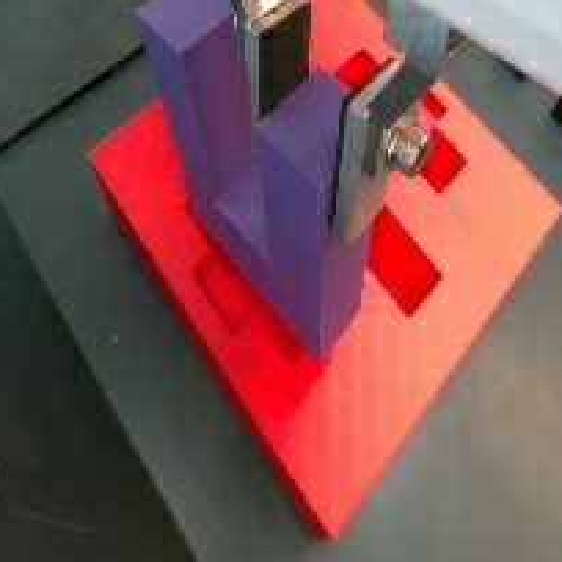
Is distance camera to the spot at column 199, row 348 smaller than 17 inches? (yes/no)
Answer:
Yes
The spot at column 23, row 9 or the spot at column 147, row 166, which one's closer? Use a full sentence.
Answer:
Of the spot at column 147, row 166 and the spot at column 23, row 9, the one in front from the camera's view is the spot at column 147, row 166.
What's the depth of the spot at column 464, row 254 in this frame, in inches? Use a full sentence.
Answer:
The distance from the camera to the spot at column 464, row 254 is 10.8 inches.
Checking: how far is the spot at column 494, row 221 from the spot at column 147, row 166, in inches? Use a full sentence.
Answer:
A string stretched from the spot at column 494, row 221 to the spot at column 147, row 166 would measure 9.1 inches.
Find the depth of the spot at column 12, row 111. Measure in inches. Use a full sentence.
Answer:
The picture puts the spot at column 12, row 111 at a depth of 13.2 inches.
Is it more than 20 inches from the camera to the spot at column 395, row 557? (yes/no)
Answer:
No
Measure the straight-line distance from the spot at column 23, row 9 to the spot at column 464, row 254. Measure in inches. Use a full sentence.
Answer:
The direct distance between the spot at column 23, row 9 and the spot at column 464, row 254 works out to 13.8 inches.
